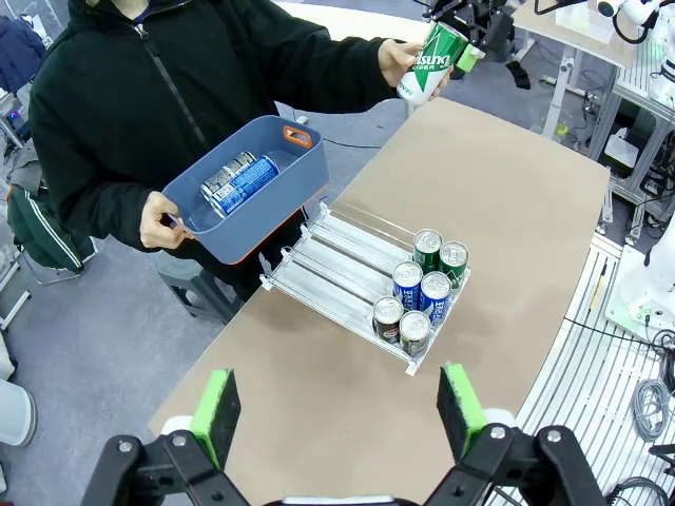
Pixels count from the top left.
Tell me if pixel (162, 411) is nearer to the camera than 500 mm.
no

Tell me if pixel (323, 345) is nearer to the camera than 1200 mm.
yes

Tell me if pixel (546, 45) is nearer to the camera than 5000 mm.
yes

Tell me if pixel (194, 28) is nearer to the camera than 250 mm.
no

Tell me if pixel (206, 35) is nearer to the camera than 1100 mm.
yes

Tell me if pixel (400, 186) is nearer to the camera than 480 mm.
no

